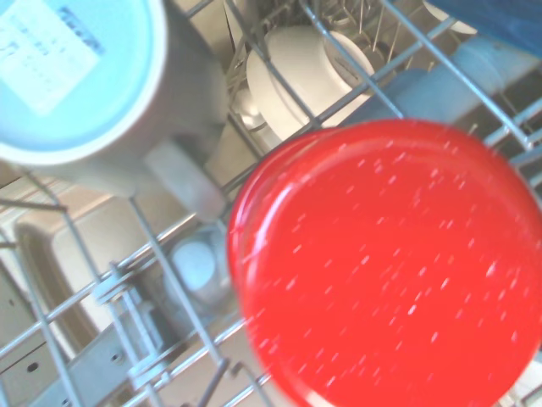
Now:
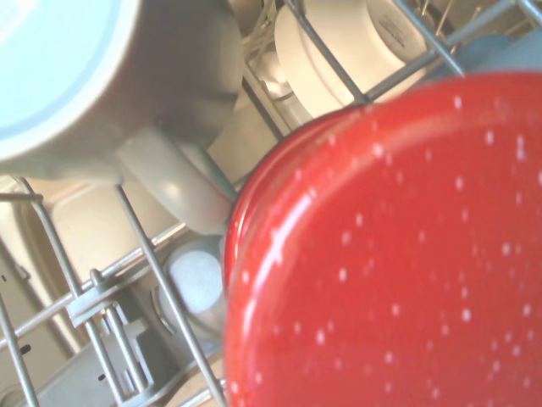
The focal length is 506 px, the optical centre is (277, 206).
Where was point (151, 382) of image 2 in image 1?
[160, 344]
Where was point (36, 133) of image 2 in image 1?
[95, 141]
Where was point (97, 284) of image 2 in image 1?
[115, 273]
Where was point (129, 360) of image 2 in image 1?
[143, 330]
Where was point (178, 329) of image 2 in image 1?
[179, 306]
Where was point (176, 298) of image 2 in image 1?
[178, 280]
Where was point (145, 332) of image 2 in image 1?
[154, 309]
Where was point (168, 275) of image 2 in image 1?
[171, 263]
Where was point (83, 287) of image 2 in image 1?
[103, 277]
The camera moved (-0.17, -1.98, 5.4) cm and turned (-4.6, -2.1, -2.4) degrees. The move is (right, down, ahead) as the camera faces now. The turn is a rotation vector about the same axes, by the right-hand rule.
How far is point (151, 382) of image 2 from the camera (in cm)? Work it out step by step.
Same point in image 1: (160, 344)
Lens distortion: small
With the camera's turn undone = (160, 344) rotated by (4.6, 2.1, 2.4) degrees = (177, 296)
Shift in y = 296 - 382 = -86 px
Pixels from centre = 296 - 206 = 90 px
Depth = (focal length × move down - pixels from centre × move ahead) / shift = (506 × (-1.98) - 90 × 5.4) / (-86) = (-1001.88 - 486) / (-86) = -1487.88 / (-86) = 17.3 cm
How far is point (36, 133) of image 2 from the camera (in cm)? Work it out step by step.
Same point in image 1: (95, 141)
Lens distortion: small
With the camera's turn undone = (95, 141) rotated by (4.6, 2.1, 2.4) degrees = (117, 93)
Shift in x = 117 - 36 = 81 px
Pixels from centre = 117 - 277 = -160 px
Depth = (focal length × move right - pixels from centre × move ahead) / shift = (506 × (-0.17) - (-160) × 5.4) / 81 = (-86.02 - (-864)) / 81 = 777.98 / 81 = 9.6 cm
